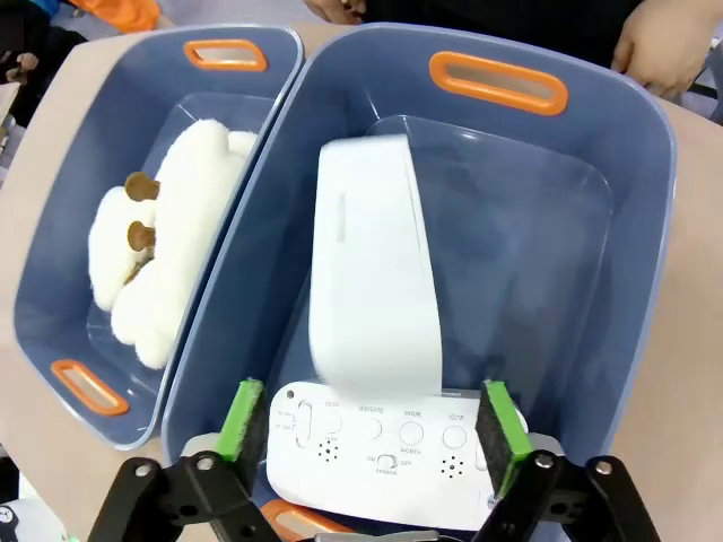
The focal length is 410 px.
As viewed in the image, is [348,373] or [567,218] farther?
[567,218]

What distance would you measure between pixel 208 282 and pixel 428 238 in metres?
0.140

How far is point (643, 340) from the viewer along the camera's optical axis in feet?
0.455

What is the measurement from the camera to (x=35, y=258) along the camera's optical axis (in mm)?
266

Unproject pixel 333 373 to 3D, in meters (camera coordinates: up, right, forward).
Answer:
(-0.042, -0.013, 0.179)

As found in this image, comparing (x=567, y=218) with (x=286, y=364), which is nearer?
(x=567, y=218)

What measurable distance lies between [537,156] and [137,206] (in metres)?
0.287

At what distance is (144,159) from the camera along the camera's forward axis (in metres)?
0.343

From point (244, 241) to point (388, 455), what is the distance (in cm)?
13.2

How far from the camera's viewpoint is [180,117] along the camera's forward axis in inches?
13.58

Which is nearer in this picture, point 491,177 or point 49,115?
point 491,177

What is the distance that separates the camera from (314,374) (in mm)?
270

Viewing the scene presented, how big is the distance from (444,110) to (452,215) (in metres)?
0.073

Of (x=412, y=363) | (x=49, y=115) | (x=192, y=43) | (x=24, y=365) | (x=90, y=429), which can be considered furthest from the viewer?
(x=49, y=115)

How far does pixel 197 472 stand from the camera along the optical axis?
0.288 feet

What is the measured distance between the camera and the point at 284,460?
7.85 inches

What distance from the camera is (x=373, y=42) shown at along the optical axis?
0.210m

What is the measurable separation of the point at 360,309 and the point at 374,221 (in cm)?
4.6

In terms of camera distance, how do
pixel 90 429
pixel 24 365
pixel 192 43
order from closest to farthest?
1. pixel 90 429
2. pixel 192 43
3. pixel 24 365

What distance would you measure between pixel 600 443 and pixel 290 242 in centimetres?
20.4

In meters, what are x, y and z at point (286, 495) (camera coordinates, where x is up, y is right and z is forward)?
(-0.116, -0.041, 0.196)

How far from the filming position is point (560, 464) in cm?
9.0

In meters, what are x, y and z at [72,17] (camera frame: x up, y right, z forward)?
(2.072, -2.297, 2.146)
